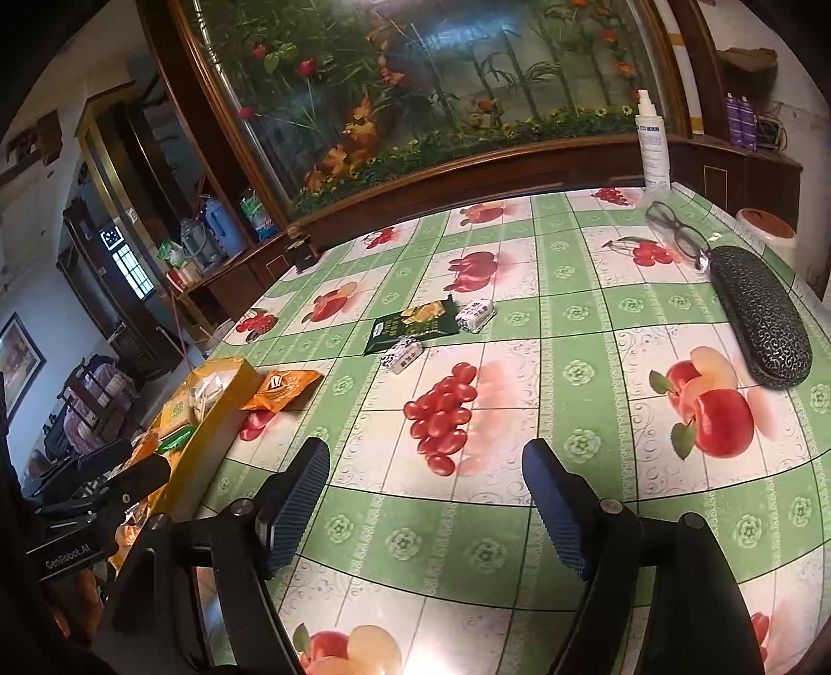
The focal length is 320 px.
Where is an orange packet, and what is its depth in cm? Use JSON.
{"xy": [281, 388], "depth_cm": 29.9}
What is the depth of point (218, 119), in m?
0.94
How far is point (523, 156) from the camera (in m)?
0.93
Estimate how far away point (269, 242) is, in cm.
133.5
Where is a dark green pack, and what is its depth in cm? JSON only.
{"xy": [434, 320], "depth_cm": 29.4}
